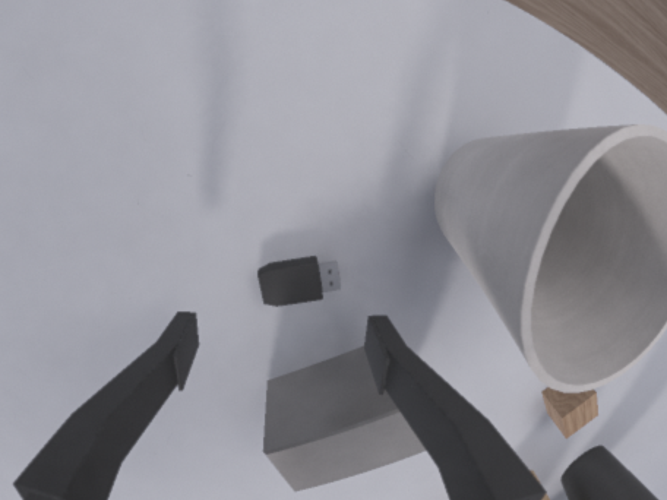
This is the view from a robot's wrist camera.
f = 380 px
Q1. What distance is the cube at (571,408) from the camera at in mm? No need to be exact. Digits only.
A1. 208

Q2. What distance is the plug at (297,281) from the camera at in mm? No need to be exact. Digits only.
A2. 174

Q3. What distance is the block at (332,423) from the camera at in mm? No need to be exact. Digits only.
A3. 156

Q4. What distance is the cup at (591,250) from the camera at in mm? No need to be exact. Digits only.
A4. 143

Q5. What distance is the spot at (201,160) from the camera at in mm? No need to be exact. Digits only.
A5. 160

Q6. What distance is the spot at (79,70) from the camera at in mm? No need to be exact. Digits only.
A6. 137

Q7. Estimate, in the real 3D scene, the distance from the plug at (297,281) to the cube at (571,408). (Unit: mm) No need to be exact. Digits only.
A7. 201

